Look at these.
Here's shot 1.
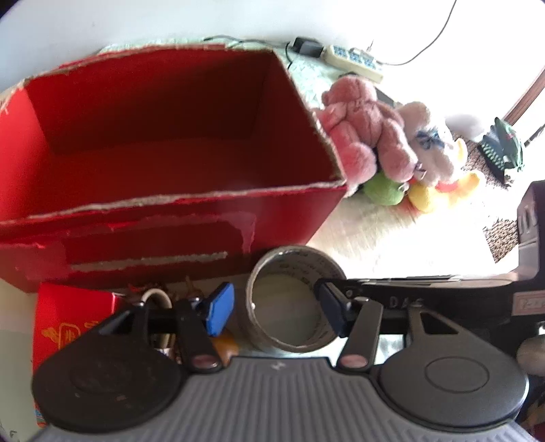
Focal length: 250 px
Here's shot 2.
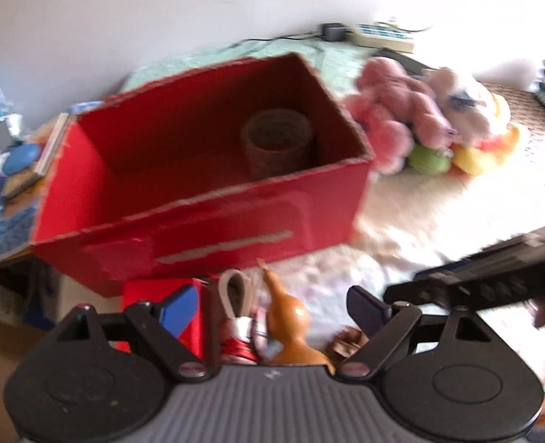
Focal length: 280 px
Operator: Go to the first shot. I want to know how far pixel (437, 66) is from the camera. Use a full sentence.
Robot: Pixel (437, 66) has a depth from the camera of 0.521 m.
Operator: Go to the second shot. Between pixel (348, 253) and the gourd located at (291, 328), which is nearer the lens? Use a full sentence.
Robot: Checking the gourd located at (291, 328) against pixel (348, 253), the one with less depth is the gourd located at (291, 328).
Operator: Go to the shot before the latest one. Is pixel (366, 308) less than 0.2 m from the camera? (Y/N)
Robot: Y.
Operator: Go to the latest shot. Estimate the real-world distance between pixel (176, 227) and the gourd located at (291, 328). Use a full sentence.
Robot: A straight line from pixel (176, 227) to the gourd located at (291, 328) would be 0.121 m long.
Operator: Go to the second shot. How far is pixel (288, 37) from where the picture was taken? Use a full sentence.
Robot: Pixel (288, 37) is at a depth of 0.564 m.
